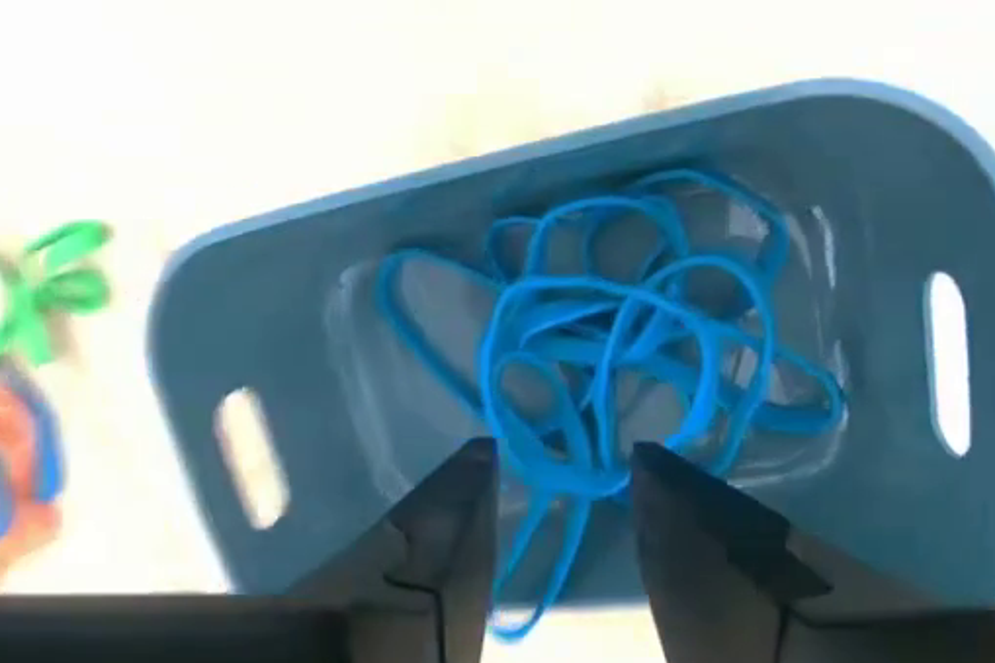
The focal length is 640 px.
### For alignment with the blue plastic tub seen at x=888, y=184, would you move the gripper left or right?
For the blue plastic tub seen at x=888, y=184, it's right.

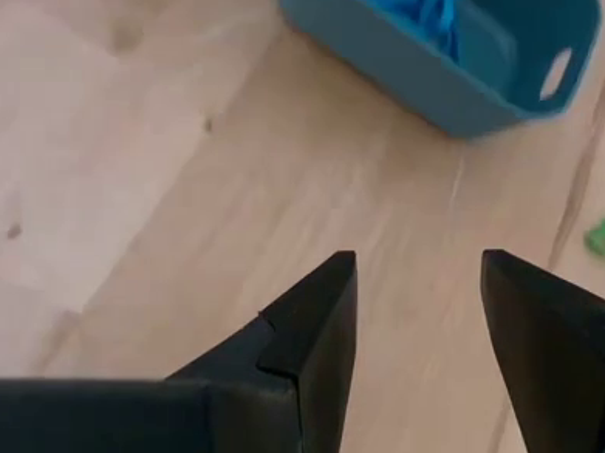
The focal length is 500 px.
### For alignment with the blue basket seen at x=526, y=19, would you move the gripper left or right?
For the blue basket seen at x=526, y=19, it's right.

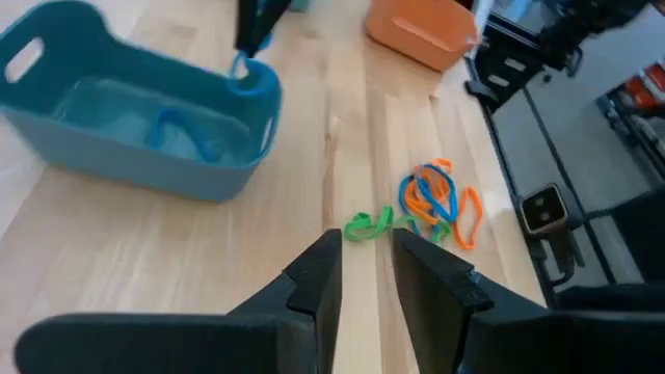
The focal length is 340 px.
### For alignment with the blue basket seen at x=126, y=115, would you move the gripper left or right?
For the blue basket seen at x=126, y=115, it's left.

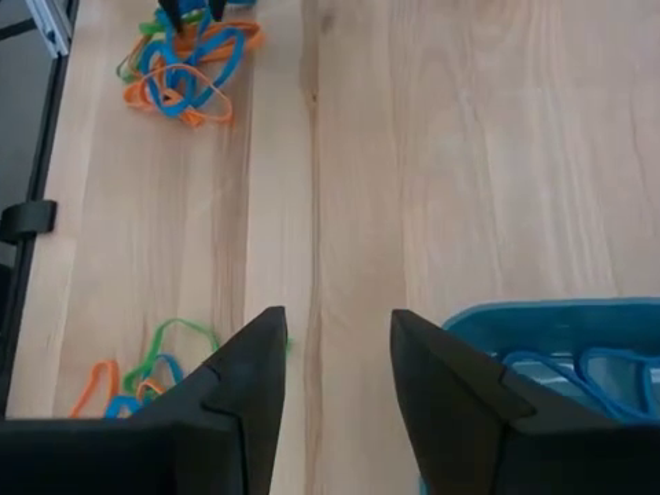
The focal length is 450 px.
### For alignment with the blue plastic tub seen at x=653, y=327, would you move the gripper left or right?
For the blue plastic tub seen at x=653, y=327, it's right.

